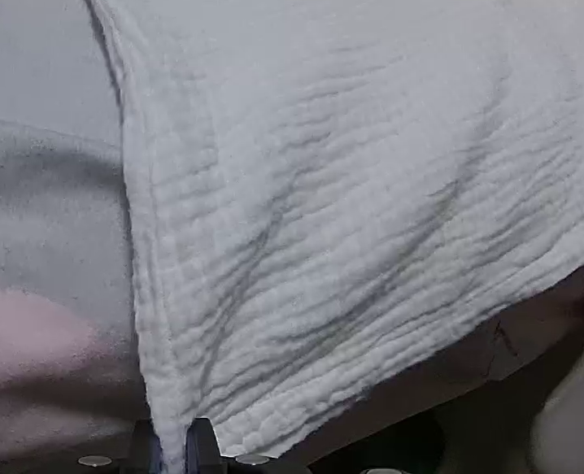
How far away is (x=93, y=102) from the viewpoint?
168mm

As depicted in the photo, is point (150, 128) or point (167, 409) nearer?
point (167, 409)

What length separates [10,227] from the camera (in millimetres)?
145

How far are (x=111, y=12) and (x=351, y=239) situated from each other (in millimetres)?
102

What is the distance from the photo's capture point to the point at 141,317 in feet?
0.464

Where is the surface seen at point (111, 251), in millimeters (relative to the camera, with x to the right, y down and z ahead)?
(-47, 4, 153)

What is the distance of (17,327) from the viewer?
139 millimetres

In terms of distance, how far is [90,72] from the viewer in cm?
17.3

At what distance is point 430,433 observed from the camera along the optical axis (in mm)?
585

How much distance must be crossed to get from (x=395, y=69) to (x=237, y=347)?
11.6cm

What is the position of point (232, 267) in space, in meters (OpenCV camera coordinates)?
(-0.015, 0.008, 0.150)

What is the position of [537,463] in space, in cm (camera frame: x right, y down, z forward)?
(19.8, 16.8, 42.3)

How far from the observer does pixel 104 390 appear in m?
0.152

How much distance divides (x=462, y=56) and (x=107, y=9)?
13.5cm

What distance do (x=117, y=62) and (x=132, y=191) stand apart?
4.6cm

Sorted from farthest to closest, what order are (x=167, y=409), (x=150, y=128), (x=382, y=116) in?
(x=382, y=116) → (x=150, y=128) → (x=167, y=409)

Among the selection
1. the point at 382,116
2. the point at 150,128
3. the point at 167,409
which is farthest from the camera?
the point at 382,116

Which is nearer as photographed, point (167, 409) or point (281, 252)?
point (167, 409)

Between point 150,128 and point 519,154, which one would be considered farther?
point 519,154

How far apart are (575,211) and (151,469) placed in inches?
7.63

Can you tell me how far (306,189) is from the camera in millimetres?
171

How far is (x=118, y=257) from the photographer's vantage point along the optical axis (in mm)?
153

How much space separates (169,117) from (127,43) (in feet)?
0.104
